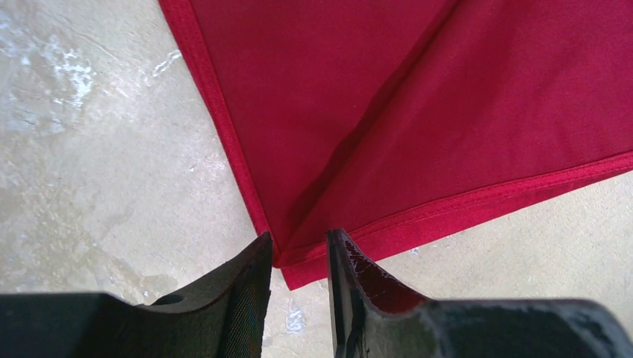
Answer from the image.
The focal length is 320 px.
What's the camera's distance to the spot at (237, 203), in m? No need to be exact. About 0.17 meters.
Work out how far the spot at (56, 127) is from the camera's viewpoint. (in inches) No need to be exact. About 6 inches.
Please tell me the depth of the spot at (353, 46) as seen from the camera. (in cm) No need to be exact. About 14 centimeters.
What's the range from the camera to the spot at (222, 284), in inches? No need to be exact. About 3 inches.
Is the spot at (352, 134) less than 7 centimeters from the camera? No.
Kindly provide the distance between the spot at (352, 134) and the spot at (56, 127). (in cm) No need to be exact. About 14 centimeters.
